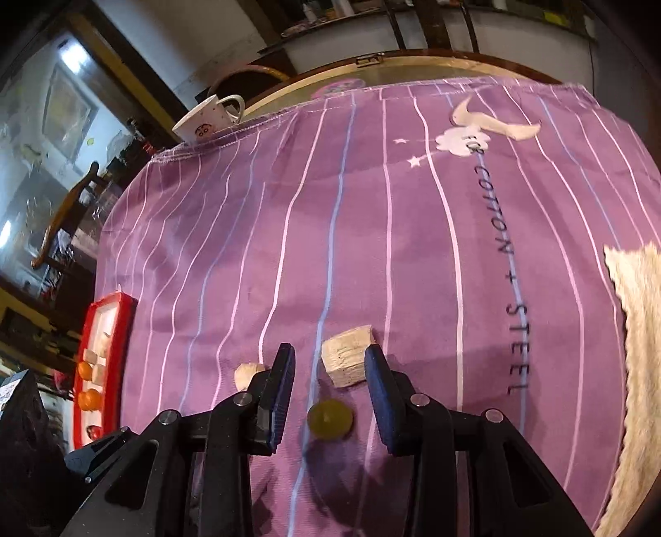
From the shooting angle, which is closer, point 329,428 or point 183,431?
point 183,431

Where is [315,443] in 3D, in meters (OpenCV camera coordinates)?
(-0.006, 0.097, 0.134)

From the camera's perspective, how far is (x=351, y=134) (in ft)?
0.843

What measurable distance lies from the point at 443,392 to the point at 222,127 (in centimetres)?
47.9

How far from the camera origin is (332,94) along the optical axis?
32.2cm

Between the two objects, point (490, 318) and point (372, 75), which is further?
point (372, 75)

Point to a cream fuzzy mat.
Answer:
[638, 351]

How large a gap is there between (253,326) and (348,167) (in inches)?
6.73

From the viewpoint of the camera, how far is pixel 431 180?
0.174 meters

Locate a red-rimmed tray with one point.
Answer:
[105, 364]

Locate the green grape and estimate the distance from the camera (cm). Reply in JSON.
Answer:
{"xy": [329, 418], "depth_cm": 12.0}

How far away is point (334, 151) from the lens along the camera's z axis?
25.2 centimetres

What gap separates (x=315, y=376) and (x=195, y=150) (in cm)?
43.3

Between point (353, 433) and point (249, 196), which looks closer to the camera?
point (353, 433)

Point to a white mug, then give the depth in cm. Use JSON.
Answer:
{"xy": [209, 117], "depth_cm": 32.7}

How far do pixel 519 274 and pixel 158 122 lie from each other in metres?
1.795

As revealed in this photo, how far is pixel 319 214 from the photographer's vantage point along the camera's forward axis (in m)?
0.209

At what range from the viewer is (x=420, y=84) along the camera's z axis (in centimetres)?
26.3

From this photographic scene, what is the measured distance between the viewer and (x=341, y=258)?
184 mm

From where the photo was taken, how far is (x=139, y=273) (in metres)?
0.309

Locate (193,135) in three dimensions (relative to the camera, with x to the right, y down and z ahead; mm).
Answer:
(-230, -259, 338)
